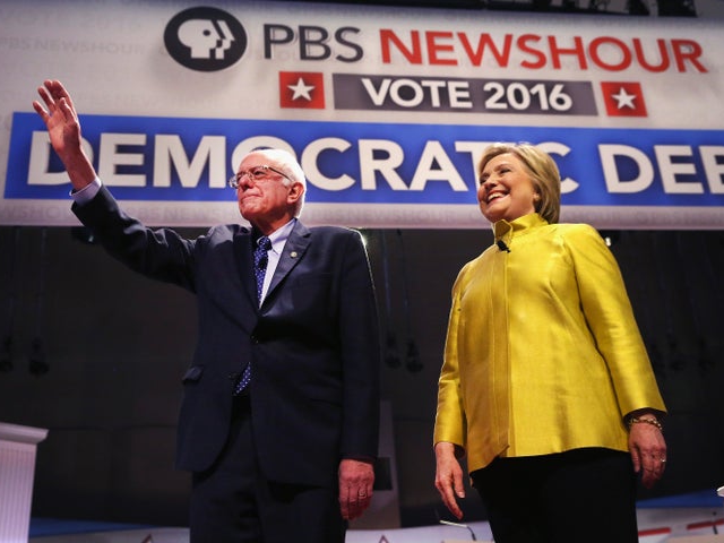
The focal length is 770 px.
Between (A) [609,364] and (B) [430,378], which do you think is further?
(B) [430,378]

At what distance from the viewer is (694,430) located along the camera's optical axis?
301 inches

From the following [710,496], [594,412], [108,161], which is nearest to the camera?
[594,412]

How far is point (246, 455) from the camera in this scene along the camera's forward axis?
52.7 inches

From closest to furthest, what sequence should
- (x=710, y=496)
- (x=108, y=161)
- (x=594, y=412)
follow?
(x=594, y=412) → (x=108, y=161) → (x=710, y=496)

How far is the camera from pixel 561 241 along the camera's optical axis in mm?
1463

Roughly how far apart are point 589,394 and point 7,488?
3362 millimetres

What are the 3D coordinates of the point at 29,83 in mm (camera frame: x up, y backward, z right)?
(729, -2961, -1285)

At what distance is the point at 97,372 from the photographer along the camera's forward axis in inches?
280

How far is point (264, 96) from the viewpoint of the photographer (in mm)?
3101

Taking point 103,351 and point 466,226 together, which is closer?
point 466,226

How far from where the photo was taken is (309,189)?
2.93 m

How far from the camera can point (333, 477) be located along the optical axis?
1377mm

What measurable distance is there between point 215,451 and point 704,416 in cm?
742

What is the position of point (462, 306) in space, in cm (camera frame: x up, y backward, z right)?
(-7, -157, 21)

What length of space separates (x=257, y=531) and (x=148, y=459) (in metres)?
5.94

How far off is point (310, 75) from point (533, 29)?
1054 millimetres

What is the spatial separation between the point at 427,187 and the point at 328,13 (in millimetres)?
984

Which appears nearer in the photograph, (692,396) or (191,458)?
(191,458)

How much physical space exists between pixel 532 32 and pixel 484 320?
92.7 inches

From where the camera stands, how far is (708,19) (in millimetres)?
3592

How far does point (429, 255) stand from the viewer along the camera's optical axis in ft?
26.1

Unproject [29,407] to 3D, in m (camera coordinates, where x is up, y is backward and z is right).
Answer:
(-1.23, -6.91, -3.00)
